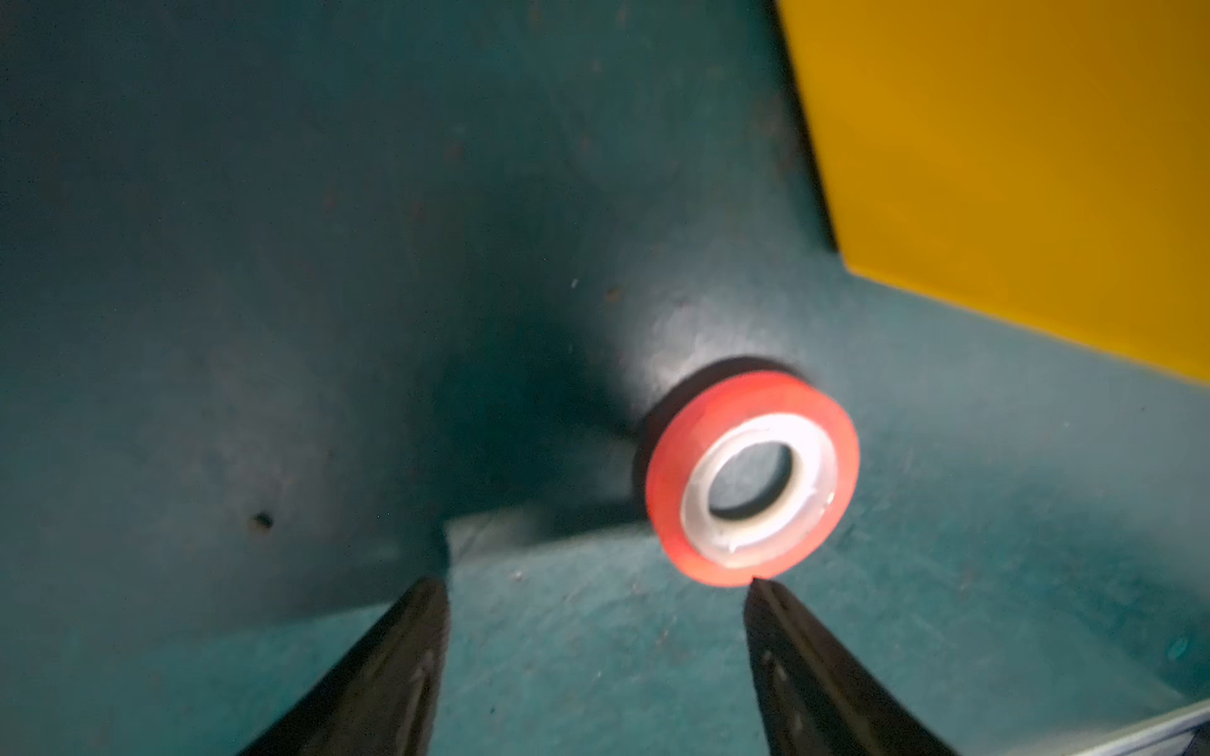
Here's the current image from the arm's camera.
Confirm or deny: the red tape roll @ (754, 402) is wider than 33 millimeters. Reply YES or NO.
YES
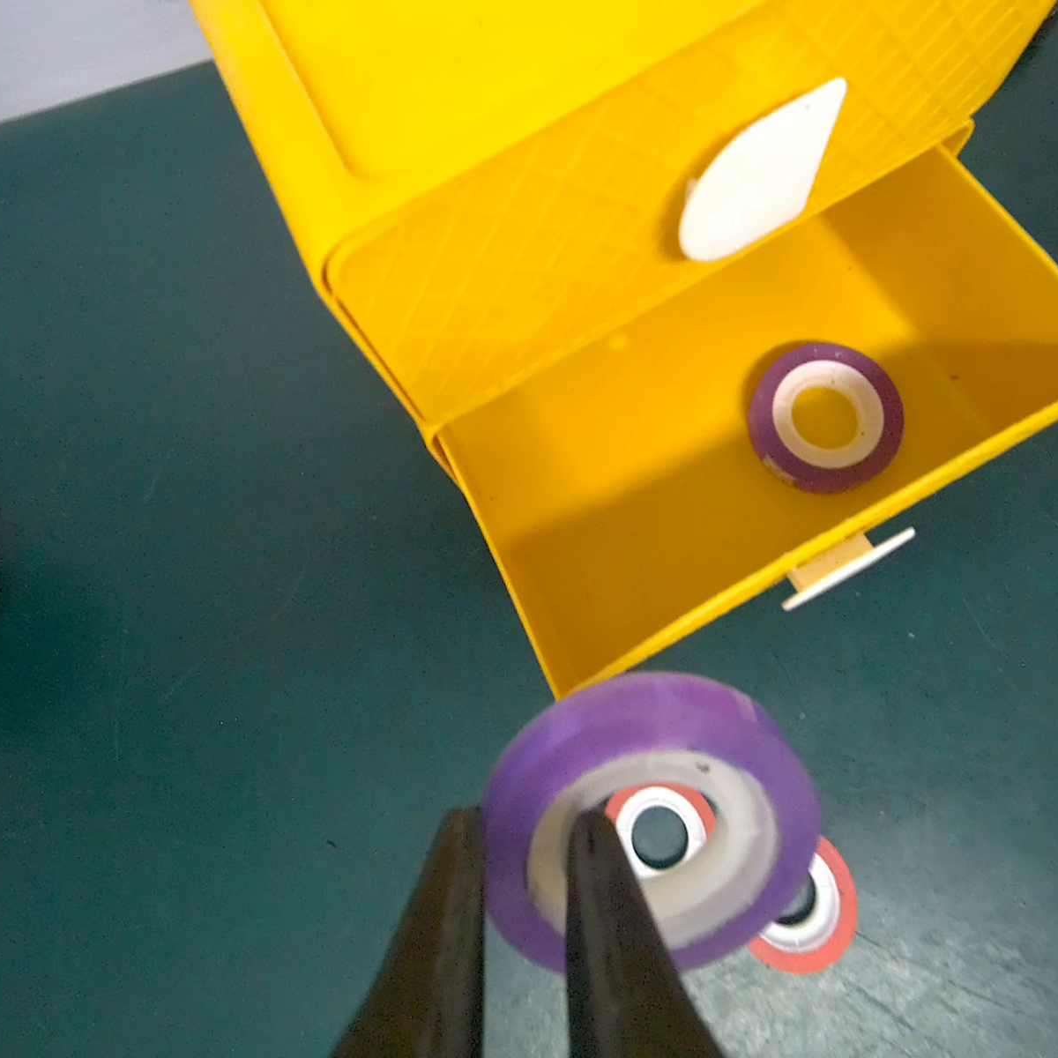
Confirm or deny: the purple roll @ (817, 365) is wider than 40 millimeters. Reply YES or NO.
YES
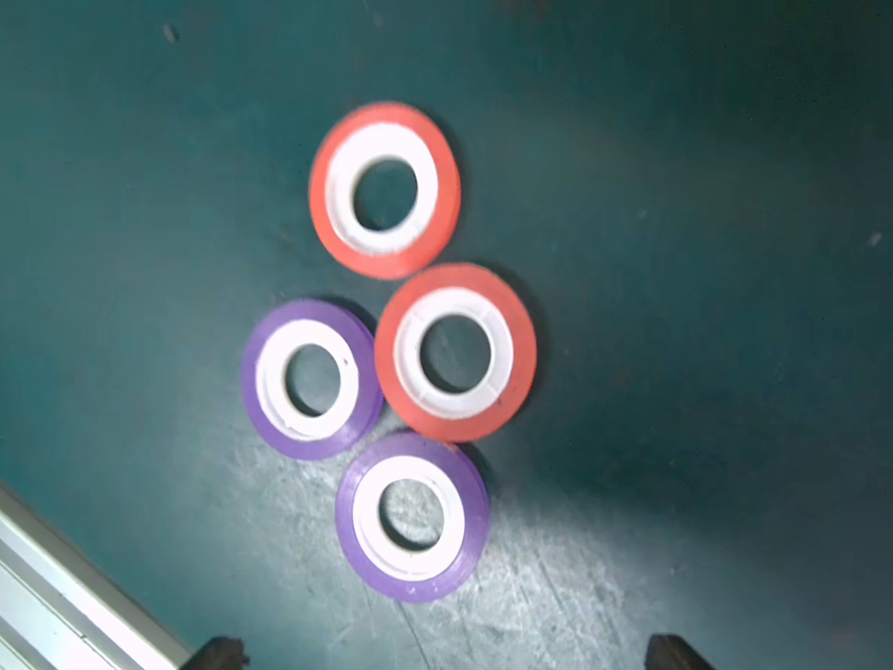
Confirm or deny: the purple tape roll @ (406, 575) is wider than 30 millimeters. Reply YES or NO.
YES
